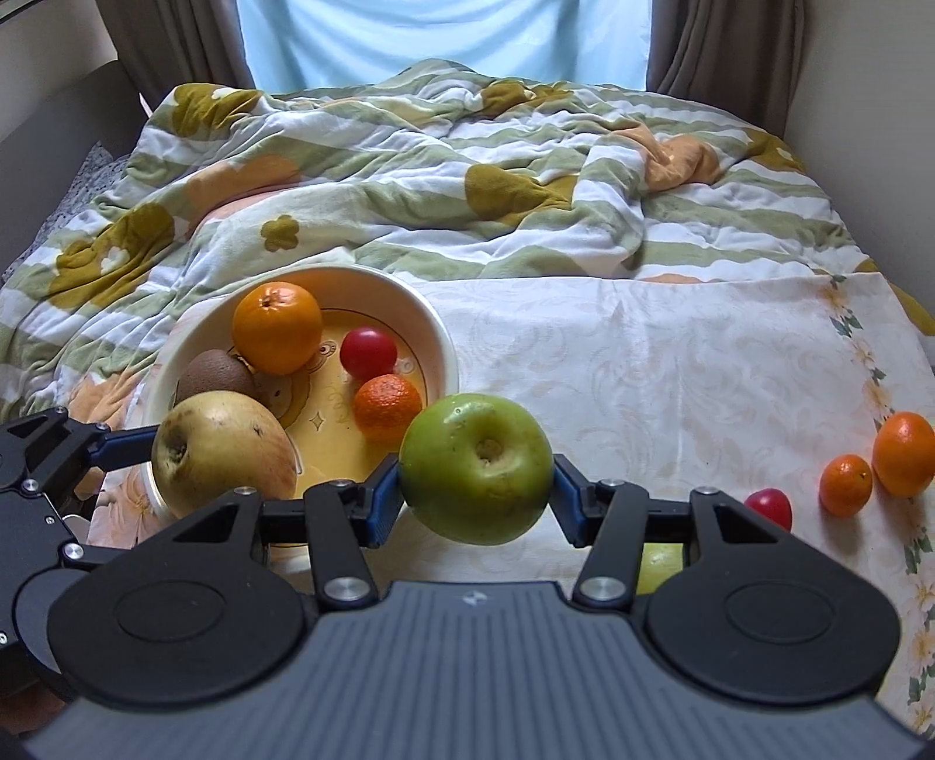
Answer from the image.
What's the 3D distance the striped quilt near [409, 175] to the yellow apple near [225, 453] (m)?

0.598 meters

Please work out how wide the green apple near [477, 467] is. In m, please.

0.043 meters

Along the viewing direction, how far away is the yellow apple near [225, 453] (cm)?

14.9 centimeters

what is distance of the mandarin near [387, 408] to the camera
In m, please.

0.206 meters

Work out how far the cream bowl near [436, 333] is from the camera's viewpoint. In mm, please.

230 millimeters

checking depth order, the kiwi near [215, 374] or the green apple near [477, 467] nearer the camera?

the green apple

